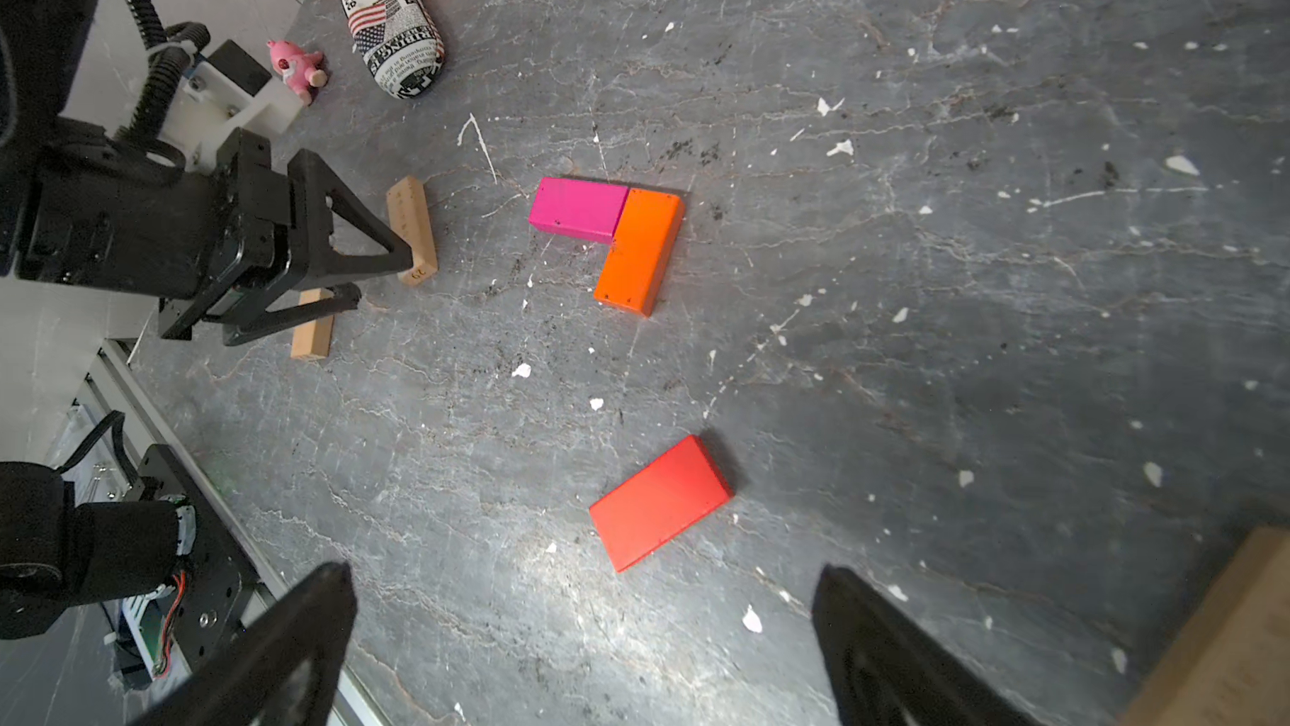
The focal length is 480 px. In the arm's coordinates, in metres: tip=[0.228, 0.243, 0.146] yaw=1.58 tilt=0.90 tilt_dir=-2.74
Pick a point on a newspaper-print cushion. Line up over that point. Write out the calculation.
Newspaper-print cushion: pixel (393, 40)
Where the gripper would land: (727, 540)
Gap right in the picture ≈ -0.219 m
Gap up in the picture ≈ 0.331 m
Picture right, in the arm's axes = (cos(yaw), sin(yaw)) = (cos(1.58), sin(1.58)) = (-0.009, 1.000)
Picture up, in the arm's axes = (-sin(yaw), cos(yaw)) = (-1.000, -0.009)
Move = gap right × picture right + gap up × picture up = -0.219 × (-0.009, 1.000) + 0.331 × (-1.000, -0.009) = (-0.329, -0.222) m
Goal = tip + move = (0.228, 0.243) + (-0.329, -0.222) = (-0.101, 0.021) m
Distance to move = √((-0.329)² + (-0.222)²) = 0.397 m
Already lined up (within 0.02 m)? 0.397 ≥ 0.02, so no
